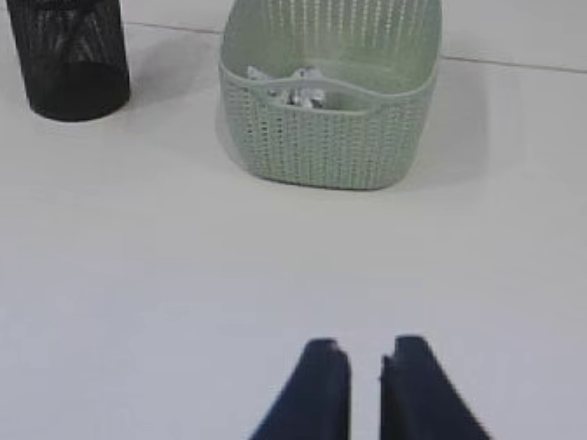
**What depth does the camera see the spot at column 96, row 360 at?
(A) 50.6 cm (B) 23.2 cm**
(A) 50.6 cm

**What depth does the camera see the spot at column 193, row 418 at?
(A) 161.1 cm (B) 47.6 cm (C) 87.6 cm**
(B) 47.6 cm

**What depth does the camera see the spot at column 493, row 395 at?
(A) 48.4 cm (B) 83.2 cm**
(A) 48.4 cm

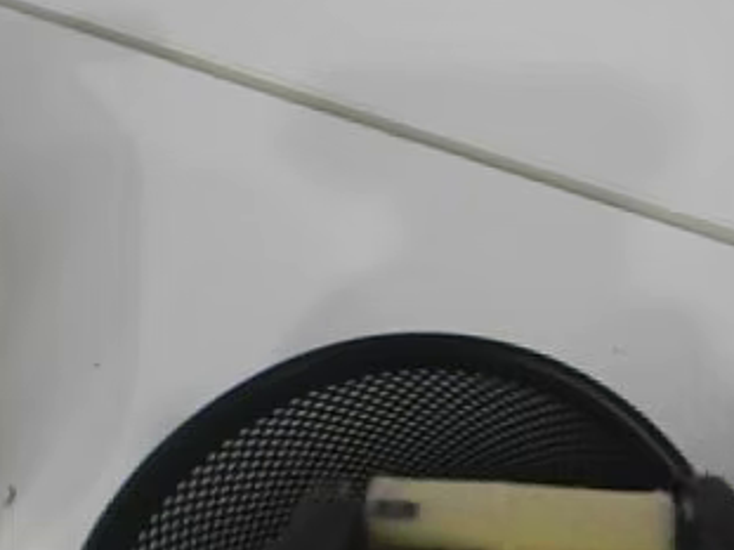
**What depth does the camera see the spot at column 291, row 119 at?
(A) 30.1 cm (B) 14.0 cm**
(A) 30.1 cm

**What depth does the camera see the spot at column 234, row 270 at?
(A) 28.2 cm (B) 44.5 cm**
(A) 28.2 cm

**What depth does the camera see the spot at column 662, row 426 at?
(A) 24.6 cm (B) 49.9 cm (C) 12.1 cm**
(A) 24.6 cm

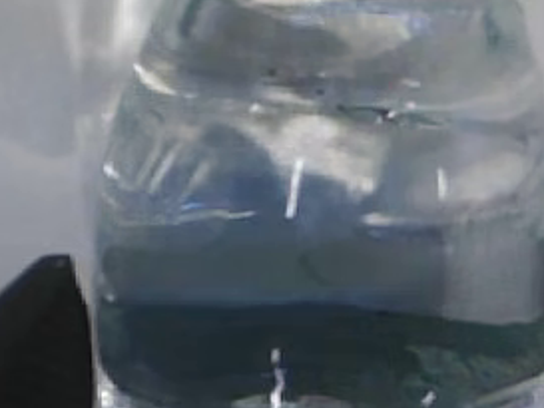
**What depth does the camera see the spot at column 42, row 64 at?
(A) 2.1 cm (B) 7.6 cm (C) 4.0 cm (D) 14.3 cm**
(D) 14.3 cm

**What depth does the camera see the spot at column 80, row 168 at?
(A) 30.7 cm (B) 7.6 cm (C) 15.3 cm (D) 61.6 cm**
(C) 15.3 cm

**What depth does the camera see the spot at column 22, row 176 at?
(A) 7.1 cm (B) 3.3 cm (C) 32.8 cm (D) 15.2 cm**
(D) 15.2 cm

